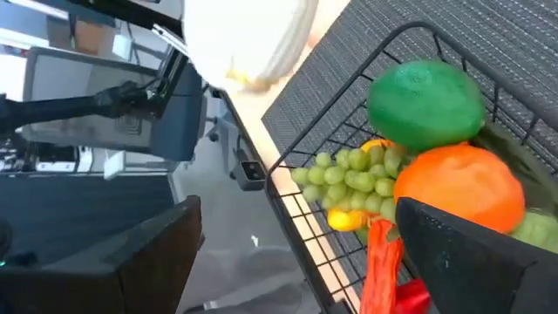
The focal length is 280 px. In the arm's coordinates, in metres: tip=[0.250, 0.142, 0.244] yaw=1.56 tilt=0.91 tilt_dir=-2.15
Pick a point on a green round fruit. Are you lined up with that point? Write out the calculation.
Green round fruit: at (425, 98)
Going straight down, the gripper lands at: (475, 191)
Error right in the image ≈ 0.001 m
Error up in the image ≈ 0.067 m
Image right, in the arm's axes = (cos(yaw), sin(yaw)) = (cos(1.56), sin(1.56)) = (0.011, 1.000)
Image up, in the arm's axes = (-sin(yaw), cos(yaw)) = (-1.000, 0.011)
Move = error right × image right + error up × image up = 0.001 × (0.011, 1.000) + 0.067 × (-1.000, 0.011) = (-0.067, 0.002) m
Goal = tip + move = (0.250, 0.142) + (-0.067, 0.002) = (0.183, 0.144) m
Distance to move = √((-0.067)² + 0.002²) = 0.067 m
Lined up (within 0.02 m)? 0.067 ≥ 0.02, so no
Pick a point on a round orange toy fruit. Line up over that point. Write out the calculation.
Round orange toy fruit: at (458, 179)
Going straight down, the gripper lands at: (475, 191)
Error right in the image ≈ 0.021 m, ignoring height (the point only appears left of the landing spot because of the viewpoint)
Error up in the image ≈ 0.010 m
Image right, in the arm's axes = (cos(yaw), sin(yaw)) = (cos(1.56), sin(1.56)) = (0.011, 1.000)
Image up, in the arm's axes = (-sin(yaw), cos(yaw)) = (-1.000, 0.011)
Move = error right × image right + error up × image up = 0.021 × (0.011, 1.000) + 0.010 × (-1.000, 0.011) = (-0.010, 0.021) m
Goal = tip + move = (0.250, 0.142) + (-0.010, 0.021) = (0.240, 0.163) m
Distance to move = √((-0.010)² + 0.021²) = 0.023 m
Already lined up (within 0.02 m)? 0.023 ≥ 0.02, so no
